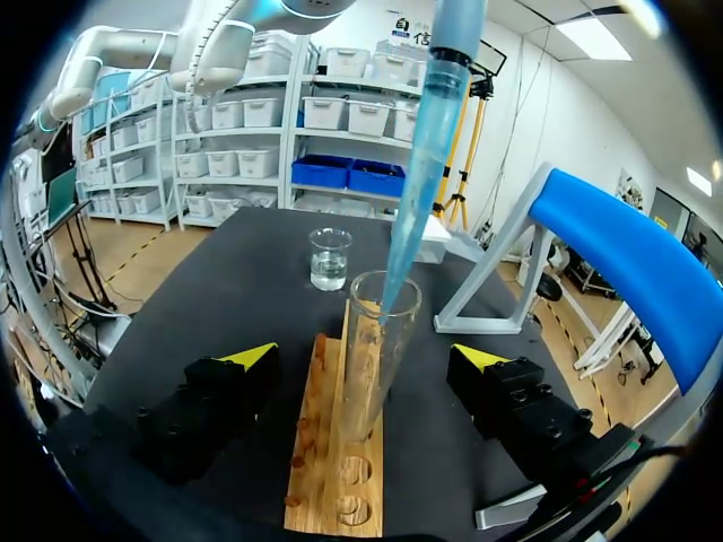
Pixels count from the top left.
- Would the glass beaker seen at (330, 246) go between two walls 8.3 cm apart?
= Yes
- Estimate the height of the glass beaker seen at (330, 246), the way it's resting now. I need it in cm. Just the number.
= 8.2
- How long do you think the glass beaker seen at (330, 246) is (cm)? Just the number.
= 9.9
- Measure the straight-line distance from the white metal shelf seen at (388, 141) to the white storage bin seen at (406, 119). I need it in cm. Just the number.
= 21.1
